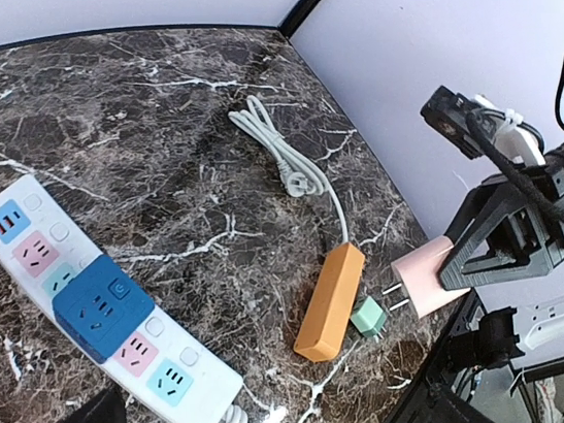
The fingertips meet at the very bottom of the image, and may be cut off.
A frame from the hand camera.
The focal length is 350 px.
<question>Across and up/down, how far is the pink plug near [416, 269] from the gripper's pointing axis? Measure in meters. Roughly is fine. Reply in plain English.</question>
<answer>To center the pink plug near [416, 269] on the tool axis, the gripper moves 0.09 meters to the right and 0.03 meters down.</answer>
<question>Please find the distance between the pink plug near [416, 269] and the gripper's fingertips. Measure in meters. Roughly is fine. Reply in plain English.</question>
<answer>Measured at the fingertips, my distance to the pink plug near [416, 269] is 0.16 meters.</answer>
